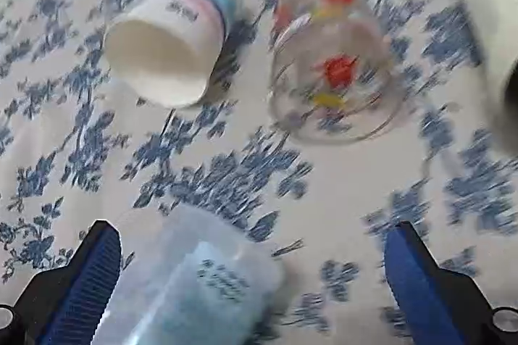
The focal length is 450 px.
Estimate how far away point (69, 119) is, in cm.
30.8
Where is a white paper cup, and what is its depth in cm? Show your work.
Position in the image: (170, 48)
Edge pixels: (124, 10), (222, 50)
Apparent size = sqrt((222 - 124)^2 + (50 - 10)^2) = 106 px
Actual size: about 6.3 cm
Depth = focal length * actual size / apparent size = 450 * 6.3 / 106 = 26.7 cm
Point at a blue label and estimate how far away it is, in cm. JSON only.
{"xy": [181, 323], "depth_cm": 14.5}
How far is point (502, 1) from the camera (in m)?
0.178
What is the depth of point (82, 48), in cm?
36.5
